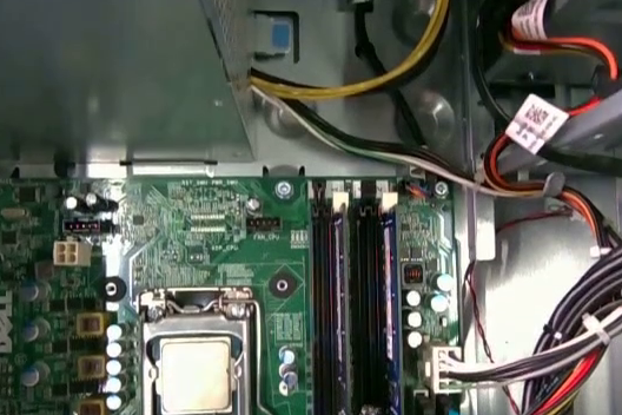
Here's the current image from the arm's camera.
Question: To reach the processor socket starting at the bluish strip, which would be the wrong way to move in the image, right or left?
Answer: right

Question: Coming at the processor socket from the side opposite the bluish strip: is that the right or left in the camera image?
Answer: left

